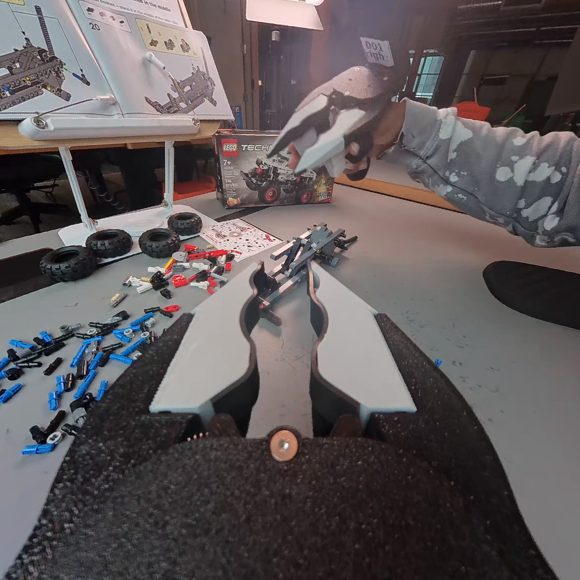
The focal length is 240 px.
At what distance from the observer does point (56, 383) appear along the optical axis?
20.3 centimetres

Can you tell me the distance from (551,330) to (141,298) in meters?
0.490

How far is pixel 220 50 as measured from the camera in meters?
3.677

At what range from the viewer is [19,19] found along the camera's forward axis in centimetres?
24.8

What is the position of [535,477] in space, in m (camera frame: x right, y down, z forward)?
(0.171, 0.130, 0.169)

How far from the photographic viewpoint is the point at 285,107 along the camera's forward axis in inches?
27.48

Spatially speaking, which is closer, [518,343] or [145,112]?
[518,343]

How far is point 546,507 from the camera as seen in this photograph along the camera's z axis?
156mm

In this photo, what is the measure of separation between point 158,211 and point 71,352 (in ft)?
1.122

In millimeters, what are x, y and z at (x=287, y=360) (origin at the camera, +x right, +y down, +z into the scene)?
(-2, 68, 235)

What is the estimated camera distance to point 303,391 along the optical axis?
21.0 cm

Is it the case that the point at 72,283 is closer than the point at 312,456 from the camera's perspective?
No

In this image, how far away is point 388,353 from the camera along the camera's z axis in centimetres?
7.9

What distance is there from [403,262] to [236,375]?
1.279ft

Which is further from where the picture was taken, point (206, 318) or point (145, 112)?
point (145, 112)

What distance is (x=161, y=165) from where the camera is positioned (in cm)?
195.8

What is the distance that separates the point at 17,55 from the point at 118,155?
1.755 m

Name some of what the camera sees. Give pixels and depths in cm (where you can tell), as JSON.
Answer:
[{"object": "half-built chassis", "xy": [309, 254]}, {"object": "grey table", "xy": [408, 314], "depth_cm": 29.7}]
